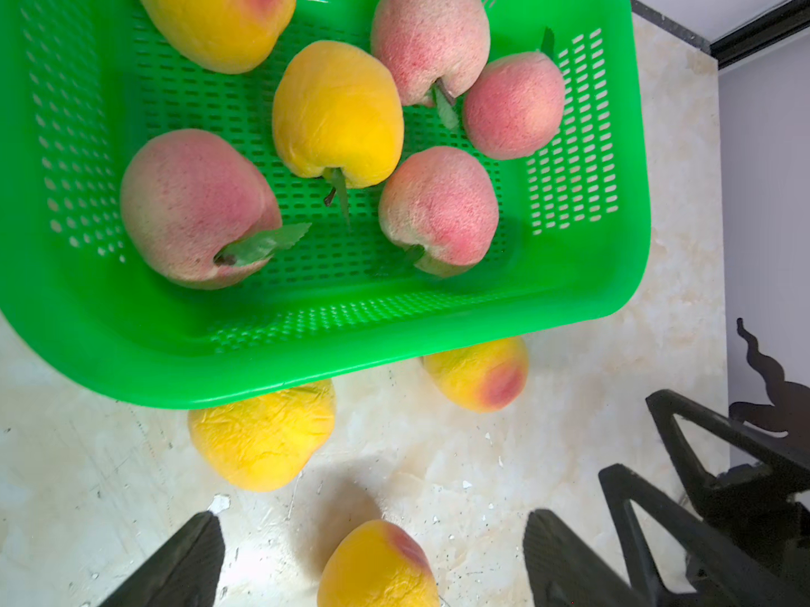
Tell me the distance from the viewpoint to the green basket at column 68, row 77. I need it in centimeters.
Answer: Roughly 16.1 centimeters.
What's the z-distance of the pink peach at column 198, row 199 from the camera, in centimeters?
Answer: Maybe 16.3 centimeters.
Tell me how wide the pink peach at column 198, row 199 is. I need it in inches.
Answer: It measures about 2.5 inches.
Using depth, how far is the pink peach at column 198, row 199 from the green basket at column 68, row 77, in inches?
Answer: Roughly 2.9 inches.
